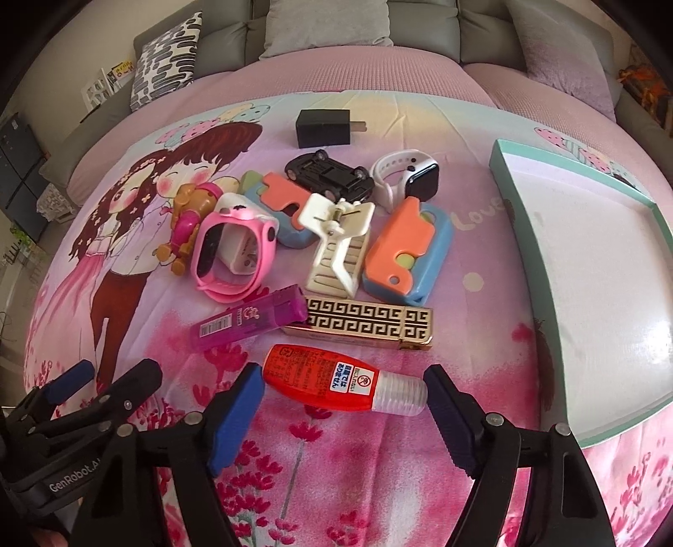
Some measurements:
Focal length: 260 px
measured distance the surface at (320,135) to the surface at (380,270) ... 16.1cm
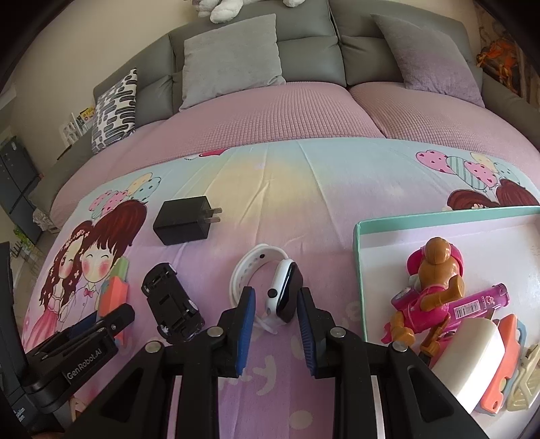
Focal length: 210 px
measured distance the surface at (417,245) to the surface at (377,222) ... 4.8cm
